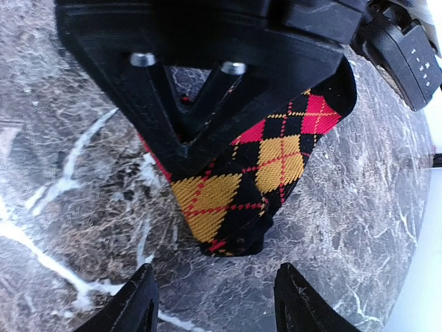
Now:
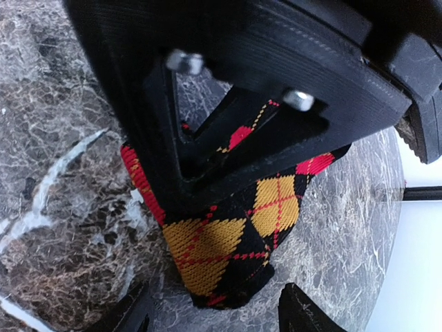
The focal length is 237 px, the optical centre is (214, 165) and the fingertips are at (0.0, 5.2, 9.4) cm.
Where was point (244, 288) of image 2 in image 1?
[241, 235]
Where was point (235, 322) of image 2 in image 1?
[250, 278]
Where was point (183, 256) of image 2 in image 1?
[188, 208]
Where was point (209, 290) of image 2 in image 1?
[211, 236]
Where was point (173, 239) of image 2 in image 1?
[179, 194]
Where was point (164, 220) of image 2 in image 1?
[170, 178]
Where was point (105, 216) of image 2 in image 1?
[123, 177]
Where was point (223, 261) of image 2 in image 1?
[221, 211]
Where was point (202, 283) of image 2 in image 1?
[205, 231]
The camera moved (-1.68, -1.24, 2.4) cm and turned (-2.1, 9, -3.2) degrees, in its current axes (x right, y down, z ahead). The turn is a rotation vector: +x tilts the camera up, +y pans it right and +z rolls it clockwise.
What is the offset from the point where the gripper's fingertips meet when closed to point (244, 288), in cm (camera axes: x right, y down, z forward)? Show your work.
In image 1: (241, 235)
Lens distortion: too large to triangulate
Depth by eye ~ 8.7 cm
Right of the camera ~ 1.2 cm
Down from the camera ~ 5.0 cm
From the fingertips = (right, down, depth) - fingertips = (1.2, 5.0, 8.7) - (0.0, 5.2, 9.4) = (1.2, -0.2, -0.7) cm
Would closing now pinch that exact spot? yes
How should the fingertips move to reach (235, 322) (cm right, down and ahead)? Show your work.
In image 1: (250, 278)
Lens distortion: too large to triangulate
Depth by eye ~ 12.5 cm
Right of the camera ~ 1.3 cm
Down from the camera ~ 9.7 cm
From the fingertips = (right, down, depth) - fingertips = (1.3, 9.7, 12.5) - (0.0, 5.2, 9.4) = (1.3, 4.5, 3.1) cm
Would closing now pinch that exact spot? no
